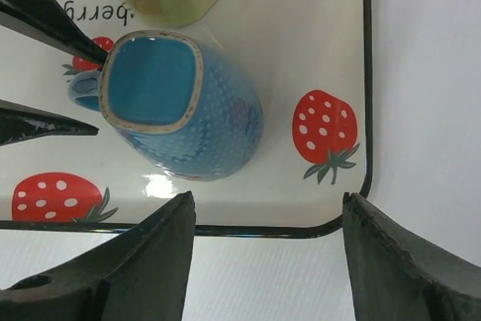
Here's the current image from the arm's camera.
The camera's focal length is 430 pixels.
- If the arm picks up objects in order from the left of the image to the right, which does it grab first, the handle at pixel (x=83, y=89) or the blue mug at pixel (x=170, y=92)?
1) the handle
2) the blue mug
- 1
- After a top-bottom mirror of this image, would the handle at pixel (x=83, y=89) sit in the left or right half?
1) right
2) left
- 2
